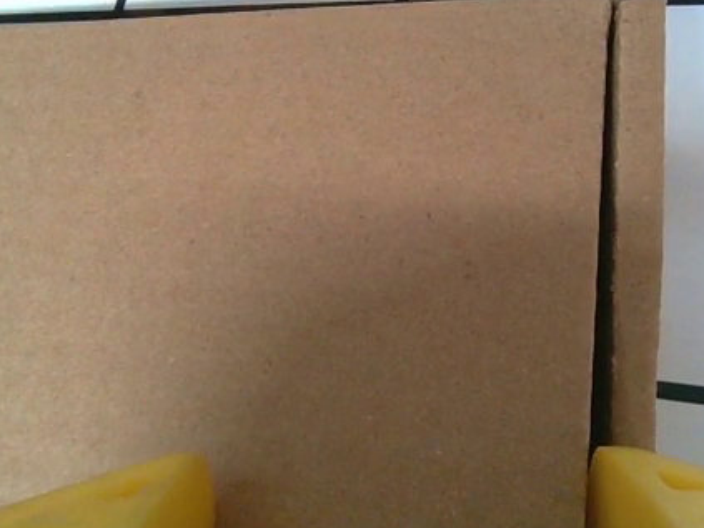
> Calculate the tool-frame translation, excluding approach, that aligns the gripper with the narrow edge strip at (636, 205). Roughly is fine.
4 centimetres right / 3 centimetres up
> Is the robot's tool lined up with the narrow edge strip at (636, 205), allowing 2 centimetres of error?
no
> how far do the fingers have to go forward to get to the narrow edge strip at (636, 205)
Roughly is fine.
3 centimetres
